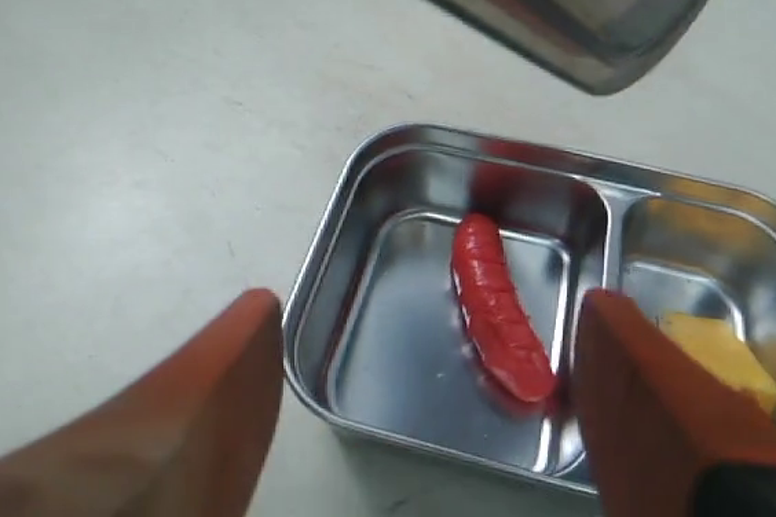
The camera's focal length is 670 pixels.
From the hand's current position, the red sausage at [512, 352] is to the right.
From the end effector fingertips to the yellow cheese at [707, 338] it is 23.3 centimetres.
